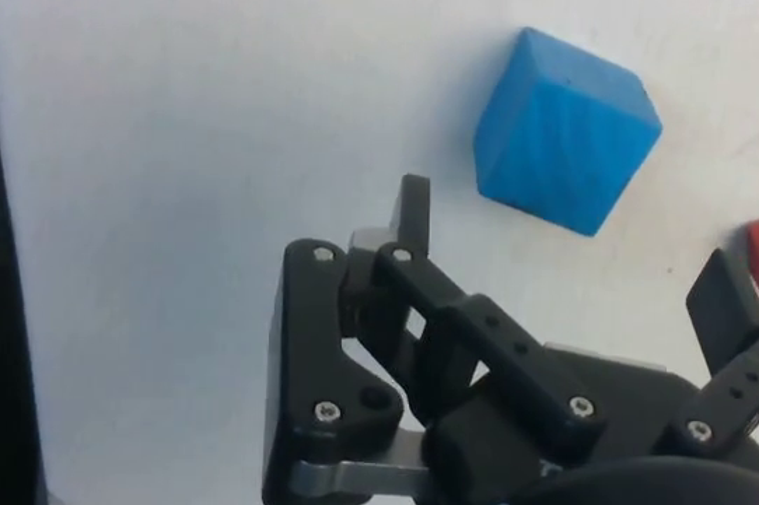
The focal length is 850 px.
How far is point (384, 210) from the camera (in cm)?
37.6
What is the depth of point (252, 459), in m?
0.48
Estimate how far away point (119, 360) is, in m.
0.43
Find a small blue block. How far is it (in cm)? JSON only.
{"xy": [569, 129], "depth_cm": 29.9}
